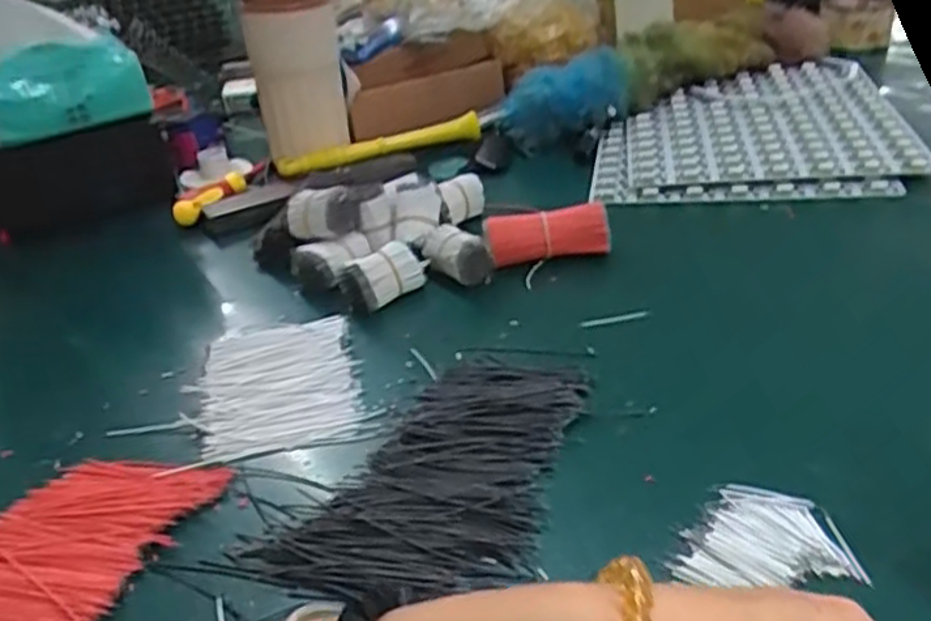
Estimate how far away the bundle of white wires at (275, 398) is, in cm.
49.6
